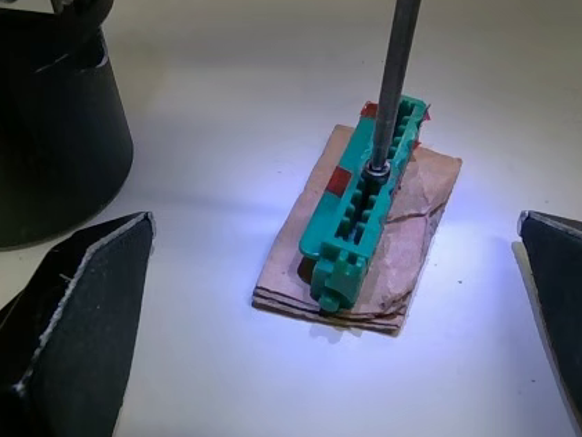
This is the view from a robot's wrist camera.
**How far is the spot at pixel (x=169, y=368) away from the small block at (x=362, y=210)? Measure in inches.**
The spot at pixel (x=169, y=368) and the small block at (x=362, y=210) are 1.7in apart.

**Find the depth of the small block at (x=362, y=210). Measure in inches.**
The small block at (x=362, y=210) has a depth from the camera of 3.8in.

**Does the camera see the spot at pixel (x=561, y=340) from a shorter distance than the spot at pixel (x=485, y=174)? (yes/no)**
Yes

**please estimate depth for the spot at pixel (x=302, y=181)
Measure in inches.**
The distance from the camera to the spot at pixel (x=302, y=181) is 4.7in.

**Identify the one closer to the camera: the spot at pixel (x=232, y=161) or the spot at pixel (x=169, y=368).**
Between the spot at pixel (x=232, y=161) and the spot at pixel (x=169, y=368), the one more in the foreground is the spot at pixel (x=169, y=368).

